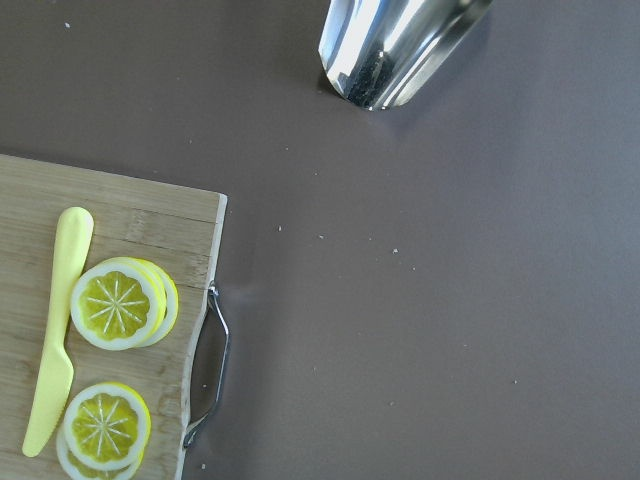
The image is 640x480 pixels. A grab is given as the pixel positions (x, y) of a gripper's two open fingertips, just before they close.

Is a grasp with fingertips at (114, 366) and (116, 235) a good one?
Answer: Yes

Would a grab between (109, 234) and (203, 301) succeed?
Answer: No

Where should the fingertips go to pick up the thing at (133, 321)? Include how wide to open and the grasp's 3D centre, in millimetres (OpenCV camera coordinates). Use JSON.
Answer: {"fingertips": [[107, 243], [147, 362]], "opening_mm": 83, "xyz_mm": [-129, 43, 308]}

